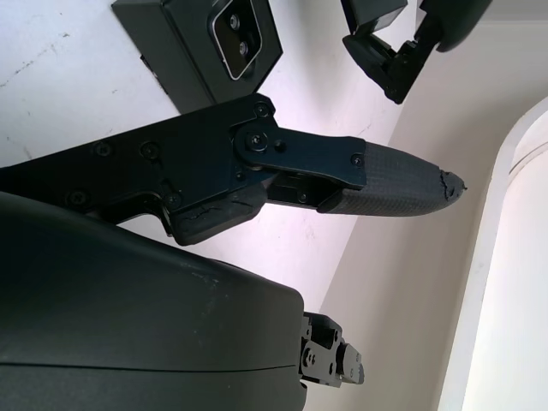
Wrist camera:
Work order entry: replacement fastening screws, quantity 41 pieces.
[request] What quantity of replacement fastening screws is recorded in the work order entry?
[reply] The recorded quantity is 41 pieces.
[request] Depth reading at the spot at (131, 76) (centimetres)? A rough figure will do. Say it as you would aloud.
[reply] Nineteen centimetres.
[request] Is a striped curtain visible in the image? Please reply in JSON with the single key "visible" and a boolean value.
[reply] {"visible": false}
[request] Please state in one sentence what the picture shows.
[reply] The picture shows black mechanical gripper parts, including a jointed finger with a dark textured tip, above a pale surface.
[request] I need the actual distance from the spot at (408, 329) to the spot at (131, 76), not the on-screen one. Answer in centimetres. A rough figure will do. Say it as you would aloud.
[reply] Sixty-eight centimetres.
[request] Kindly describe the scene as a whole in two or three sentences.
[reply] Several black mechanical parts extend into view from the left and the top, and one of them is a jointed finger with screws and a textured covering on its tip. Behind them is a light-coloured surface, with a beige area towards the right. A white, curved-edged shape is visible at the right side of the image.
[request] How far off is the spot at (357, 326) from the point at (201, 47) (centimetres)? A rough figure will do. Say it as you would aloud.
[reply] Sixty-five centimetres.
